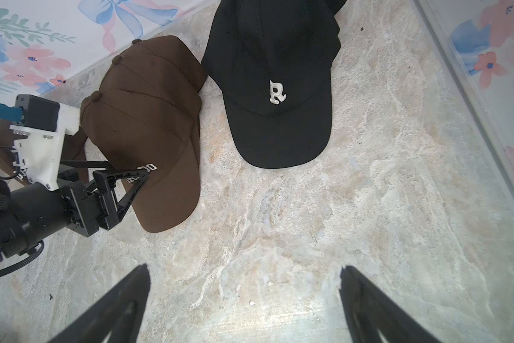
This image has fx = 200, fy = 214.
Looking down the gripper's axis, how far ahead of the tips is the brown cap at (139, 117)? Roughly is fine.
22cm

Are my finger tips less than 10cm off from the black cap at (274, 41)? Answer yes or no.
No

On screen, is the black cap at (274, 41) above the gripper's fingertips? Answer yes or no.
Yes

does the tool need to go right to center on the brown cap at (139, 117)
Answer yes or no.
No

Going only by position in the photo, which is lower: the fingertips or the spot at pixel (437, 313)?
The spot at pixel (437, 313)

